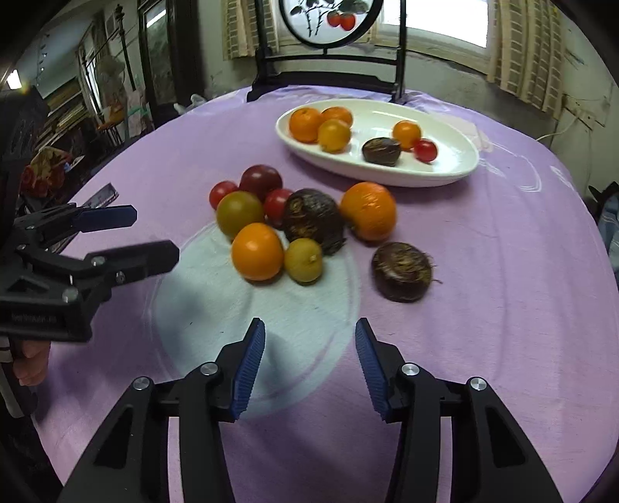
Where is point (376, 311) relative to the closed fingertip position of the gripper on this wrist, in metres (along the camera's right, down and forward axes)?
(0.040, -0.006, 0.015)

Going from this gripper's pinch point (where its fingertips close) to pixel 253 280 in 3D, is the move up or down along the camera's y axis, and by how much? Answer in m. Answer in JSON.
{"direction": "up", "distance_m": 0.026}

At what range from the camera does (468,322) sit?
132mm

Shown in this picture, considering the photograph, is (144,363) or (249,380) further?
(144,363)

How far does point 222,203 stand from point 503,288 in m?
0.232

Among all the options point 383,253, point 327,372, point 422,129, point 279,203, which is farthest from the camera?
point 422,129

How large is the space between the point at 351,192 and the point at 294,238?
5.3 cm

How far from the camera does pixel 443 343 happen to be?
126 millimetres

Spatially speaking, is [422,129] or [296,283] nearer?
[296,283]

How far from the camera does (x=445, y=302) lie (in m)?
0.143

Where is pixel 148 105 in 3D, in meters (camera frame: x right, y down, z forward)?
(-1.280, -1.247, 1.243)

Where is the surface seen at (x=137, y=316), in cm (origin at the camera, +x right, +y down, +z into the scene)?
(-13.5, 4.1, 14.6)

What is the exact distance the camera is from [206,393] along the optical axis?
0.206ft

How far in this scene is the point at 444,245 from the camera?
0.569ft

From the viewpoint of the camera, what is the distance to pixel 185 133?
0.361 m

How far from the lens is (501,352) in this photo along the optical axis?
114mm

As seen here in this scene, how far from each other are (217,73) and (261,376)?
1.765 metres

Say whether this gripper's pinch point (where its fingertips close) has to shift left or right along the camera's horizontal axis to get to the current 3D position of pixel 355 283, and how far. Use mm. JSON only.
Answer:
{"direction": "right", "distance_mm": 29}

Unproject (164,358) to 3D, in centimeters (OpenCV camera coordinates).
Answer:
(-9.6, 6.2, 12.7)

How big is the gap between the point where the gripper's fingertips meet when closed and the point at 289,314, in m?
0.023

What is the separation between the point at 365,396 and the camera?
11.3 centimetres

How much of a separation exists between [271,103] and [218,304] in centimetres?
45.0

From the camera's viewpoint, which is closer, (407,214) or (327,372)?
(327,372)

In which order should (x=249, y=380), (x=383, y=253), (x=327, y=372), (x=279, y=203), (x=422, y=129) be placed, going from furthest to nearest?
(x=422, y=129) > (x=279, y=203) > (x=383, y=253) > (x=327, y=372) > (x=249, y=380)

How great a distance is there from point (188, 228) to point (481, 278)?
25.6 centimetres

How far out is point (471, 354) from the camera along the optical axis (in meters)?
0.118

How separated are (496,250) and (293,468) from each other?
22.4 cm
